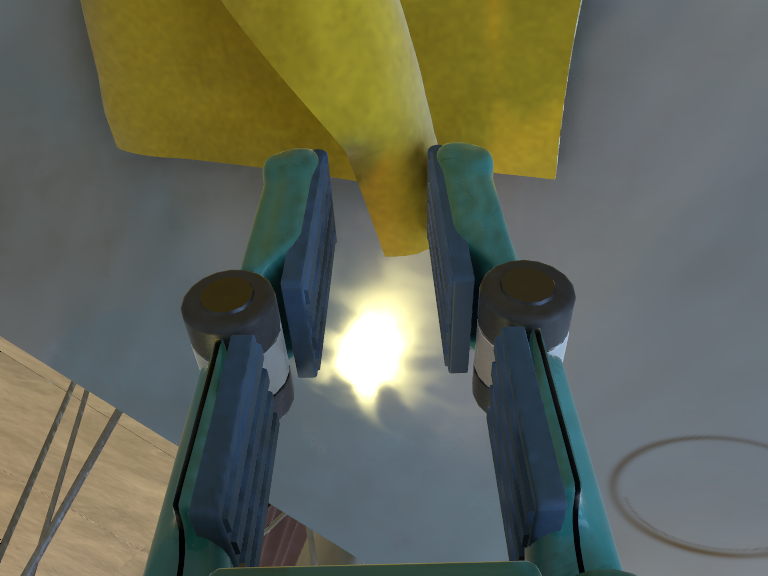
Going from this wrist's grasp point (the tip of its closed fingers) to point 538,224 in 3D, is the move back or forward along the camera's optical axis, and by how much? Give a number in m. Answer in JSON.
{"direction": "forward", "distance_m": 0.039}

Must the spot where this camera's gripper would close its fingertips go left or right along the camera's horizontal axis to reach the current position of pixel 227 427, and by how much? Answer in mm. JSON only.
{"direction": "left", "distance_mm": 20}

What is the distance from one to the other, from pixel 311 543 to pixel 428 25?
45.3 cm

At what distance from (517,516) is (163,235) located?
0.174 m

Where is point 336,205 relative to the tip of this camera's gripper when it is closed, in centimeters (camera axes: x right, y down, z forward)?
(-1.3, -1.3, 5.6)

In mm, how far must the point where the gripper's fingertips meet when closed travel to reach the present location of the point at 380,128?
21

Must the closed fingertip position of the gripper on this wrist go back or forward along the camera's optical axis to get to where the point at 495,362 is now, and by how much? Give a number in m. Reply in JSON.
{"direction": "back", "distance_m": 0.034}

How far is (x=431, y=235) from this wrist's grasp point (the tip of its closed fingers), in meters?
0.011

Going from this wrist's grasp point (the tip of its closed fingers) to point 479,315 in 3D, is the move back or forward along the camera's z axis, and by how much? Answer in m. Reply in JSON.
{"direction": "back", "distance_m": 0.031}

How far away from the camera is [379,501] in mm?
298

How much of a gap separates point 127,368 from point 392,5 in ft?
0.713

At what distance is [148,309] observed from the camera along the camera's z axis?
25.5 cm

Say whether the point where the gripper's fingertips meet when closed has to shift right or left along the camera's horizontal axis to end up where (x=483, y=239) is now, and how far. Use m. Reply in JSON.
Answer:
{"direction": "right", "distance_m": 0.018}

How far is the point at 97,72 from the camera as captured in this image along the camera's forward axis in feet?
0.573

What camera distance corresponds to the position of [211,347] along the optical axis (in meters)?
0.101

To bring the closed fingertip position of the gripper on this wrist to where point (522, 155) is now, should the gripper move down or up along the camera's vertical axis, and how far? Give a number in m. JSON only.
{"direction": "up", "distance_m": 0.020}

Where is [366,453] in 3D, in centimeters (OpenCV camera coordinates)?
(-0.7, 7.0, 27.5)

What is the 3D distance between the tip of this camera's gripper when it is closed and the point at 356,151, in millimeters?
18

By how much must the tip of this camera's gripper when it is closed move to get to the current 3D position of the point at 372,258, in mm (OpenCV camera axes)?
(-3, 2, 66)

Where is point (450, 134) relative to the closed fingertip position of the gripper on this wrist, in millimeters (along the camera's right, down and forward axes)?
(17, -26, 24)
